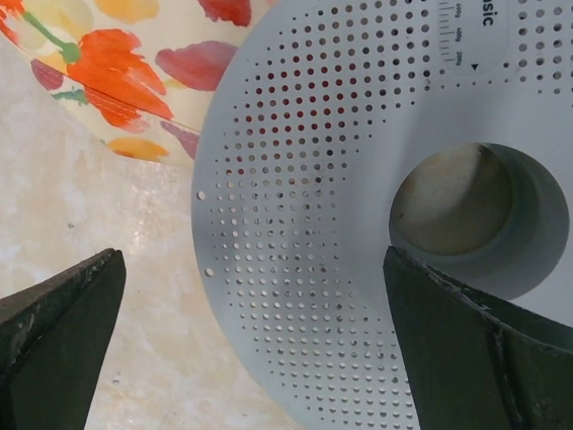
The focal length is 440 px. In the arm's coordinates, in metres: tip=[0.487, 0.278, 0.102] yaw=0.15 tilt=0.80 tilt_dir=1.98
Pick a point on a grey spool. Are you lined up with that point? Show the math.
Grey spool: at (380, 76)
Where the gripper would land, going straight down: (260, 250)
Error right in the image ≈ 0.040 m
Error up in the image ≈ 0.060 m
Image right, in the arm's axes = (cos(yaw), sin(yaw)) = (cos(0.15), sin(0.15)) = (0.989, 0.149)
Image up, in the arm's axes = (-sin(yaw), cos(yaw)) = (-0.149, 0.989)
Move = error right × image right + error up × image up = 0.040 × (0.989, 0.149) + 0.060 × (-0.149, 0.989) = (0.031, 0.065) m
Target = tip + move = (0.487, 0.278) + (0.031, 0.065) = (0.518, 0.343) m
Length of the move = √(0.031² + 0.065²) = 0.072 m
Lined up (within 0.02 m)? 0.072 ≥ 0.02, so no
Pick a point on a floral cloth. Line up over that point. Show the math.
Floral cloth: at (127, 21)
Where the gripper would land, going straight down: (260, 250)
Error right in the image ≈ -0.052 m
Error up in the image ≈ 0.084 m
Image right, in the arm's axes = (cos(yaw), sin(yaw)) = (cos(0.15), sin(0.15)) = (0.989, 0.149)
Image up, in the arm's axes = (-sin(yaw), cos(yaw)) = (-0.149, 0.989)
Move = error right × image right + error up × image up = -0.052 × (0.989, 0.149) + 0.084 × (-0.149, 0.989) = (-0.064, 0.075) m
Target = tip + move = (0.487, 0.278) + (-0.064, 0.075) = (0.423, 0.353) m
Length of the move = √((-0.064)² + 0.075²) = 0.099 m
Lined up before the move (within 0.02 m)? 0.099 ≥ 0.02, so no
